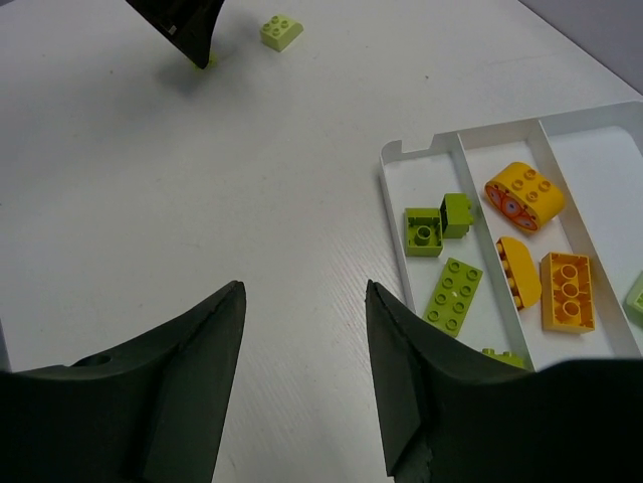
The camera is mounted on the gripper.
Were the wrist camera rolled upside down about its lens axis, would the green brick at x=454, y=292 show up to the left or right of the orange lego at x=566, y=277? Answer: right
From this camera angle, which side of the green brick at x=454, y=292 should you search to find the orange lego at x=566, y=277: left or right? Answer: right
